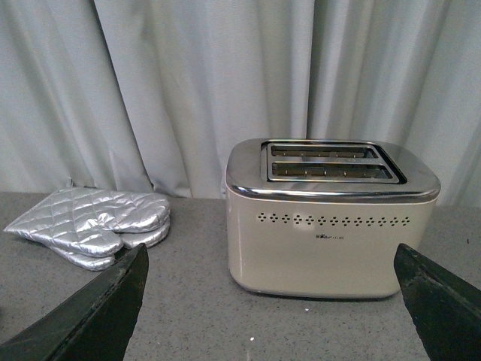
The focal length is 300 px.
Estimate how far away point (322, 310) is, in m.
0.393
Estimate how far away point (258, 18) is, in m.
0.459
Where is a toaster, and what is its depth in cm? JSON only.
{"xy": [321, 210], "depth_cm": 32.3}
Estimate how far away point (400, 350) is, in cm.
34.6
